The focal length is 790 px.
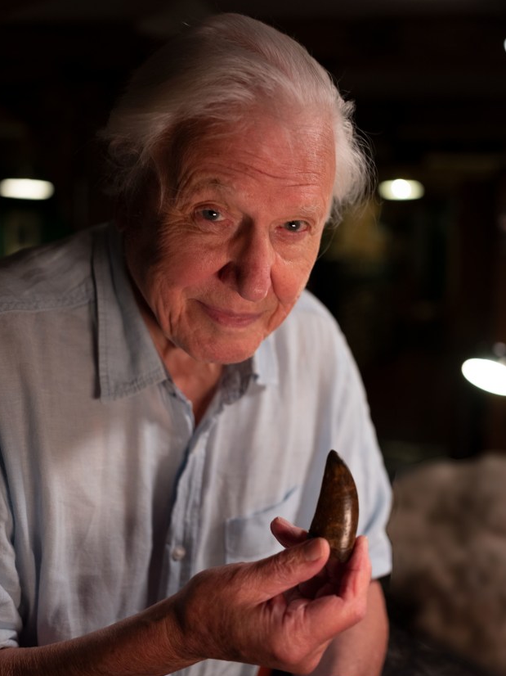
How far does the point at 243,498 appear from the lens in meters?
1.36

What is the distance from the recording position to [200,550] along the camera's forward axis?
51.6 inches

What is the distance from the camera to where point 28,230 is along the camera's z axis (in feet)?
29.6

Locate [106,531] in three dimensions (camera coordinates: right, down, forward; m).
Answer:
(-0.23, 0.30, 1.23)

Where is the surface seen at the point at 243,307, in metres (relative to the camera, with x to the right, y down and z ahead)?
(-0.01, -0.04, 1.12)

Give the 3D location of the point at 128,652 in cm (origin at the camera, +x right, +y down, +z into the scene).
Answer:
(-15, 39, 98)

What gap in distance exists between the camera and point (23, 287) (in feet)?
4.01

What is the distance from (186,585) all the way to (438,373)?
10807mm

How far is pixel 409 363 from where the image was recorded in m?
12.3

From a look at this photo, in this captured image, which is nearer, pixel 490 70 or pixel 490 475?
pixel 490 475

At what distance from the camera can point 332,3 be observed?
469cm

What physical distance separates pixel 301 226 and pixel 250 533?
0.56m

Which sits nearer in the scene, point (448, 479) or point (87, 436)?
point (87, 436)

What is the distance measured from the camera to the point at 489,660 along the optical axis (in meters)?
1.79

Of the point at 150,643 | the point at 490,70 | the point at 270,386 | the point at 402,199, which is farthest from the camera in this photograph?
the point at 402,199

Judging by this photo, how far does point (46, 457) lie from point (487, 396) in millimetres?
5643

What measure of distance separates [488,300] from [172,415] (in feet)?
23.5

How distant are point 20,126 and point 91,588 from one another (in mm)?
7573

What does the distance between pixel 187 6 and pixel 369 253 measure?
7562 millimetres

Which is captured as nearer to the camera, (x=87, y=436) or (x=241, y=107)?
(x=241, y=107)

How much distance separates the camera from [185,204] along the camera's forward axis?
42.1 inches

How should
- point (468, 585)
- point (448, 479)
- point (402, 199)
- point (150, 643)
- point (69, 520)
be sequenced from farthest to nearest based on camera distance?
point (402, 199) > point (448, 479) > point (468, 585) > point (69, 520) > point (150, 643)

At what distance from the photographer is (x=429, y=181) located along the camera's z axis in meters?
12.3
